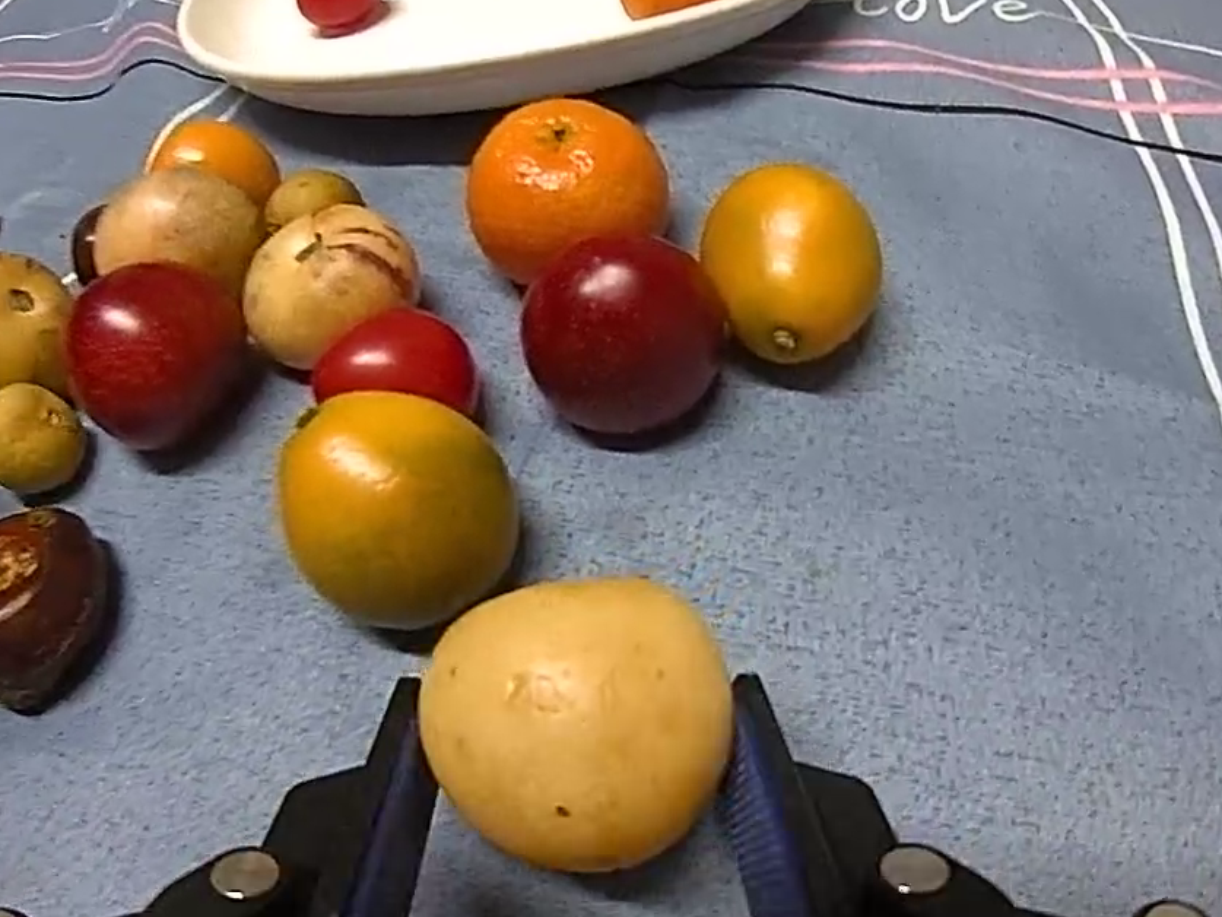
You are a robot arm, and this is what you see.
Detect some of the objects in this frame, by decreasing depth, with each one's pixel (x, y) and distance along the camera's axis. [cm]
yellow-orange citrus fruit: [228, 151], 21.8 cm
small yellow-green fruit: [304, 193], 20.5 cm
red cherry tomato: [406, 349], 16.1 cm
yellow-orange citrus fruit: [793, 257], 15.9 cm
yellow-orange citrus fruit: [399, 510], 13.1 cm

